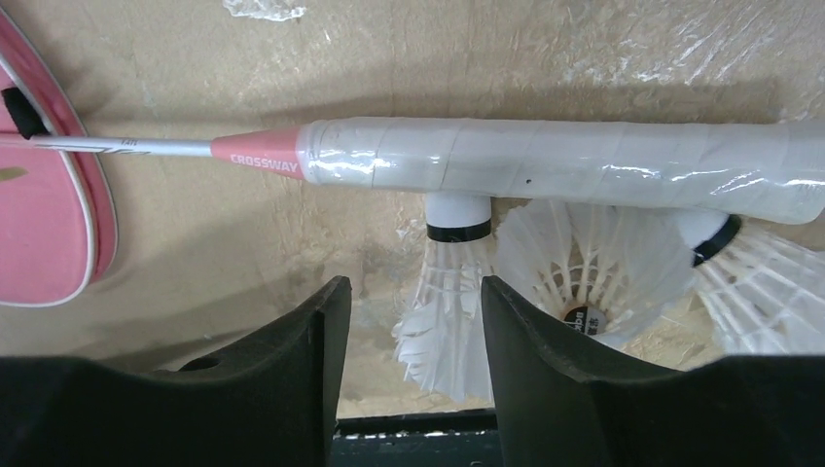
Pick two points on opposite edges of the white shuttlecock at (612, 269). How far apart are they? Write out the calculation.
Real size ~ 7.2 cm
Endpoints: (510, 211), (672, 303)
Size in pixels = sqrt((672 - 510)**2 + (303 - 211)**2) = 186 px
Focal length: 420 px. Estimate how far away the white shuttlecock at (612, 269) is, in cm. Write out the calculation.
Depth = focal length * real size / size in pixels = 420 * 7.2 / 186 = 16.3 cm
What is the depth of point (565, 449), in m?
0.066
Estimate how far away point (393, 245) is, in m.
0.207
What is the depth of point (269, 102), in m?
0.180
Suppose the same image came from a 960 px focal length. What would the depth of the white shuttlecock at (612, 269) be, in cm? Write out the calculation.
Depth = focal length * real size / size in pixels = 960 * 7.2 / 186 = 37.2 cm
